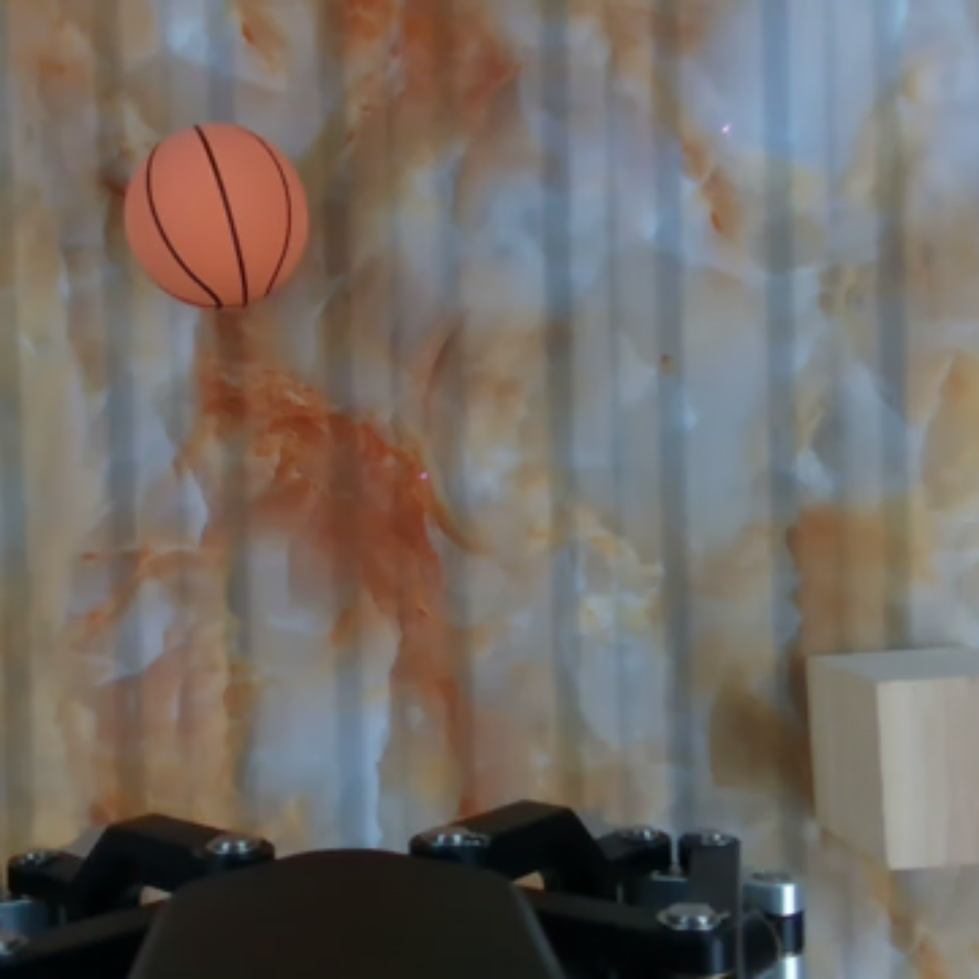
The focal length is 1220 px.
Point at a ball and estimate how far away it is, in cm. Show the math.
Position in the image: (216, 208)
Opposite edges: (152, 151), (283, 282)
Size in pixels = √((283 - 152)² + (282 - 151)²) = 185 px
True size ≈ 5.8 cm
Depth = focal length · true size / size in pixels = 1220 · 5.8 / 185 = 38.2 cm
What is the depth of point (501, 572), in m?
0.45
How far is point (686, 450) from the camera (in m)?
0.45
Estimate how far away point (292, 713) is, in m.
0.45
